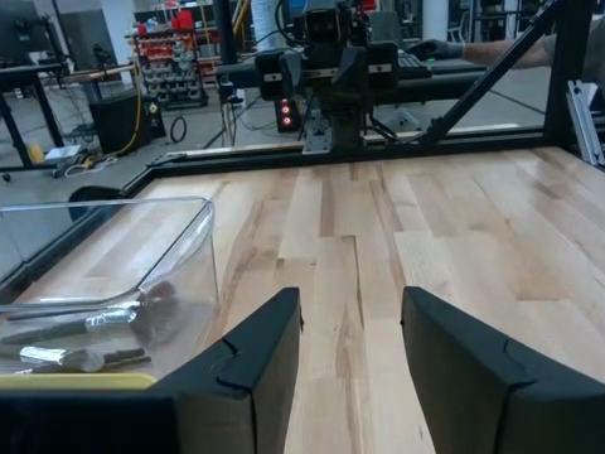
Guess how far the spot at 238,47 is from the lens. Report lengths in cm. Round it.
roughly 125 centimeters

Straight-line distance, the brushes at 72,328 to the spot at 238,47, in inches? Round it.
roughly 43 inches

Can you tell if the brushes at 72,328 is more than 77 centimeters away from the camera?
no

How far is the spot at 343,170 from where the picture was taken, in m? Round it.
roughly 0.70 meters

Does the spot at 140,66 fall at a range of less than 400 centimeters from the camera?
no

